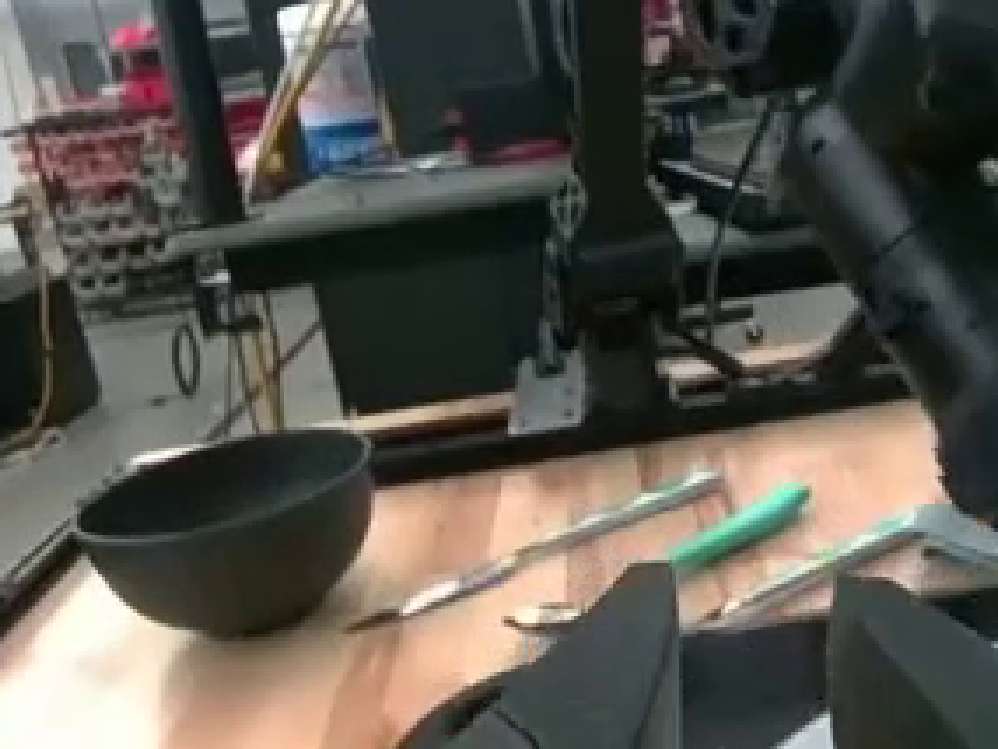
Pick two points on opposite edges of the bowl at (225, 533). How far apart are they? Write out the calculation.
Actual span ≈ 13.2 cm
Opposite edges: (97, 566), (368, 512)
Apparent span = √((368 − 97)² + (566 − 512)²) = 276 px
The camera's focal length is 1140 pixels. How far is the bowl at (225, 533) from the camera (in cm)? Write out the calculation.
Distance from the camera = focal length × actual span ÷ apparent span = 1140 × 13.2 ÷ 276 = 54.5 cm
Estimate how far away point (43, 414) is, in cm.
408.1
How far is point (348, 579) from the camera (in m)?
0.644
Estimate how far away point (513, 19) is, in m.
1.425
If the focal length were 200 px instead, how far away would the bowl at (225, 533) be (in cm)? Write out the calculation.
Distance from the camera = focal length × actual span ÷ apparent span = 200 × 13.2 ÷ 276 = 9.6 cm
